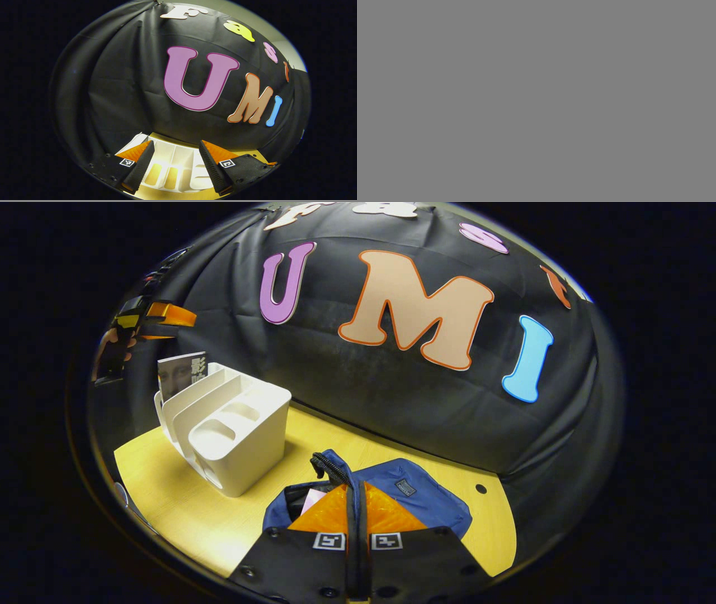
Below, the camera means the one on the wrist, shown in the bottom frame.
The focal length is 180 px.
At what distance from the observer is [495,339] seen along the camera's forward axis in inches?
13.58

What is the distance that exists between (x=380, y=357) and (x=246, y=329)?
0.475 m

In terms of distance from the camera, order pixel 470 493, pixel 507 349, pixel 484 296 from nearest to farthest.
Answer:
1. pixel 484 296
2. pixel 507 349
3. pixel 470 493

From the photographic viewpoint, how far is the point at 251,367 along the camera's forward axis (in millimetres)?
558

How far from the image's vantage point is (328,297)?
39.2cm

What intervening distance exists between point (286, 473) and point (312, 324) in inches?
18.20

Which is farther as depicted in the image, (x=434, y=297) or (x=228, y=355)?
(x=228, y=355)

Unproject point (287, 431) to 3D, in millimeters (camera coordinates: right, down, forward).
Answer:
(-233, 82, 535)

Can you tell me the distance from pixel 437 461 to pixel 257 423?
1.965 feet

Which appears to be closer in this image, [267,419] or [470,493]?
[267,419]

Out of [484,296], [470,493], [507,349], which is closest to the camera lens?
[484,296]

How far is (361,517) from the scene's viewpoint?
0.089 metres

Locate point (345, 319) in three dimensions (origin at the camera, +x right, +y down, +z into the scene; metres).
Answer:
(-0.040, -0.268, 0.422)

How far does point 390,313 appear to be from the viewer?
380 mm

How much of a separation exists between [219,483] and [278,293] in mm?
586

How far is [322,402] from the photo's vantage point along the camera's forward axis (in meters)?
0.614

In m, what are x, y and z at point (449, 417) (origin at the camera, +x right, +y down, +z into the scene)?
(0.279, 0.025, 0.515)

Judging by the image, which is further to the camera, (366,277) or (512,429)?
(512,429)

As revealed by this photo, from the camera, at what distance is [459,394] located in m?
0.466

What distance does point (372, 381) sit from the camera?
1.694 feet

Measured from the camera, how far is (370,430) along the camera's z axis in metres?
0.654

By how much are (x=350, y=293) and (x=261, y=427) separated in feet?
1.346

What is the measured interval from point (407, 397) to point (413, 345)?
0.173 meters
